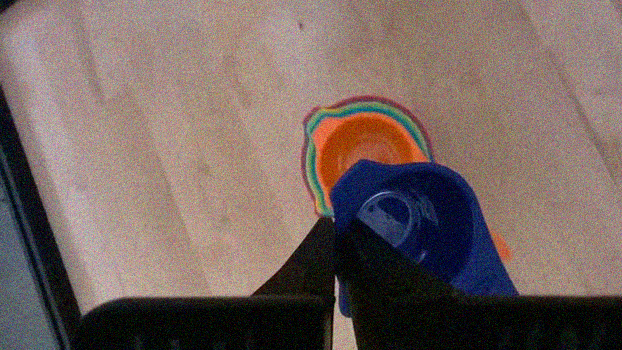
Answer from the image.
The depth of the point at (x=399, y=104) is 0.247 metres.
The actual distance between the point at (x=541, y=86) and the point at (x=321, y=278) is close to 0.243 metres.
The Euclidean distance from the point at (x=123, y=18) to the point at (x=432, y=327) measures 0.380 metres.
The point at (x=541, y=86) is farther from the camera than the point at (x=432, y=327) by 0.179 metres.
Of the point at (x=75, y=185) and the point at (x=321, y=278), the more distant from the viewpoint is the point at (x=75, y=185).
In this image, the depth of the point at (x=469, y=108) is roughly 0.235 metres.
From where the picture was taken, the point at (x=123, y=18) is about 0.309 metres away.
